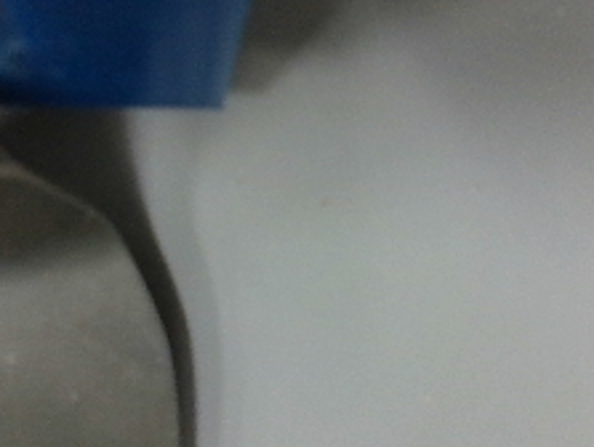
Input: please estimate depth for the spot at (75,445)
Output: It's 0.084 meters away.
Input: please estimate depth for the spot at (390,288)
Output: It's 0.087 meters away.
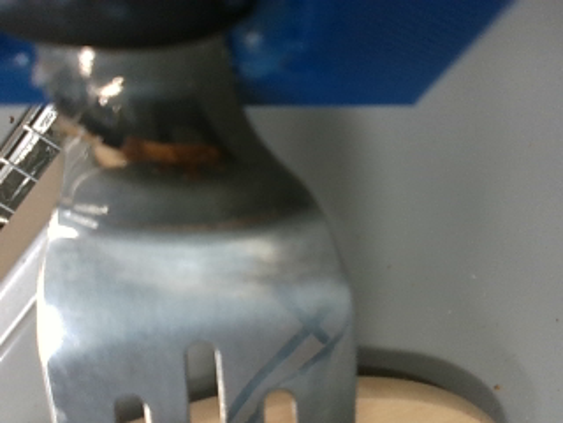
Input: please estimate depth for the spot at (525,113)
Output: It's 0.132 meters away.
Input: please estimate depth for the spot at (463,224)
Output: It's 0.141 meters away.
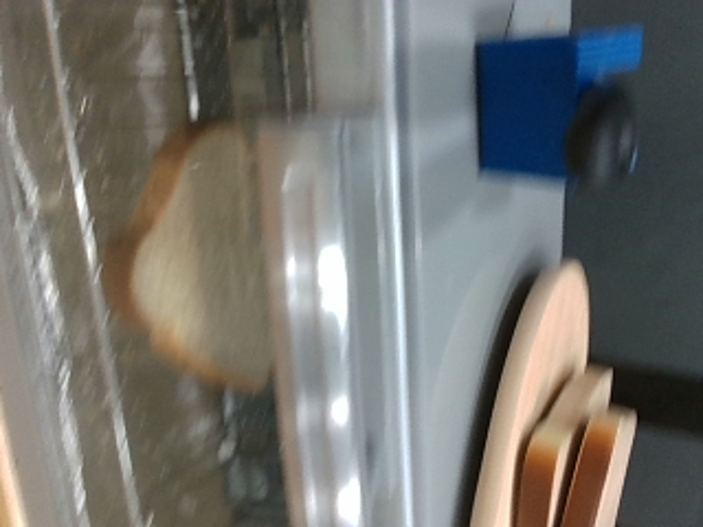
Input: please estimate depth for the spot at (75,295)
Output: It's 0.282 meters away.
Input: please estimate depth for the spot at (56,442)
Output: It's 0.293 meters away.
